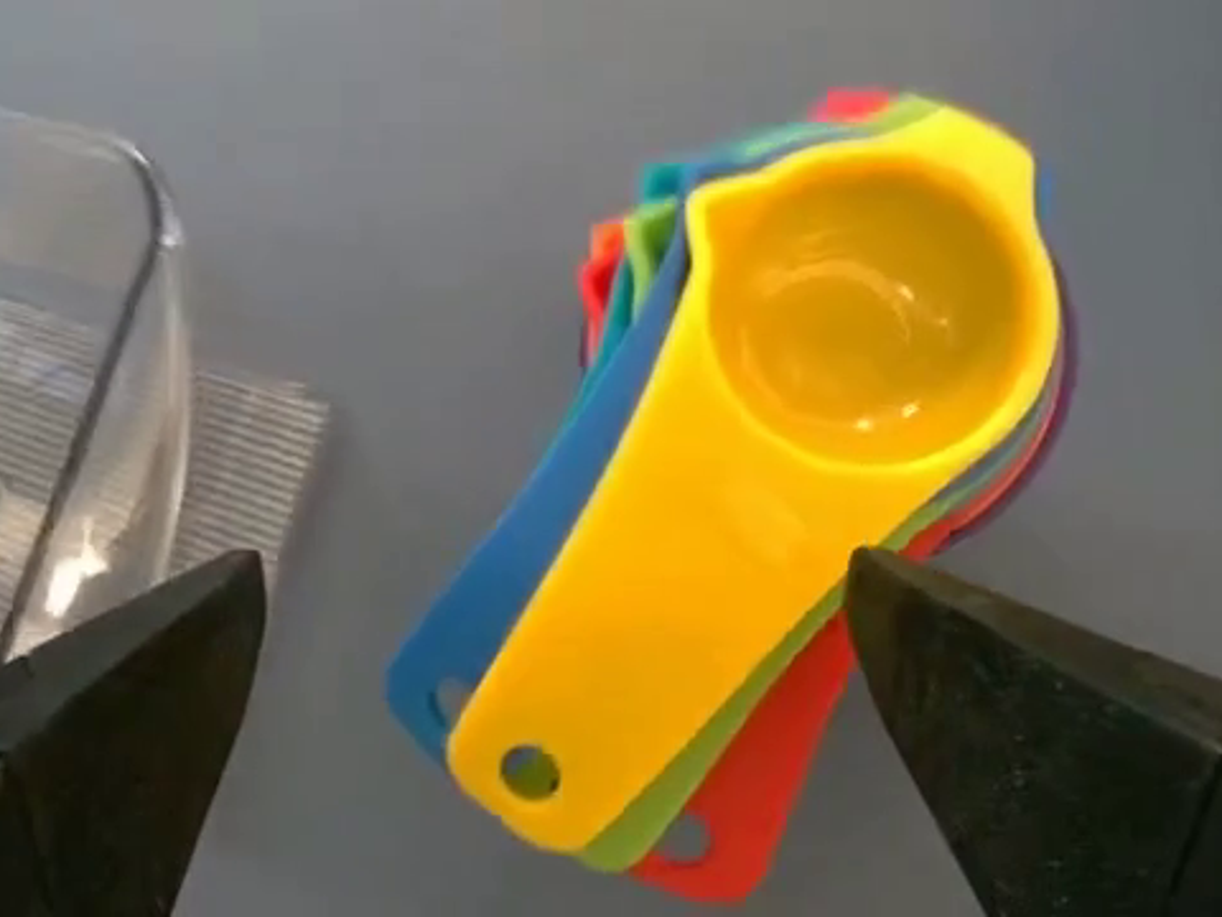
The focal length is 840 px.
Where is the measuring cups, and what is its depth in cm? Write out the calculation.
Location: (805, 436)
Edge pixels: (578, 857), (932, 100)
Apparent size = √((932 − 578)² + (857 − 100)²) = 836 px
Actual size ≈ 13.9 cm
Distance from the camera = focal length × actual size / apparent size = 840 × 13.9 / 836 = 14.0 cm
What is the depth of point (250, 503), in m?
0.237
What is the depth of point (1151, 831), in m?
0.066
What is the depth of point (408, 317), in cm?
23.7
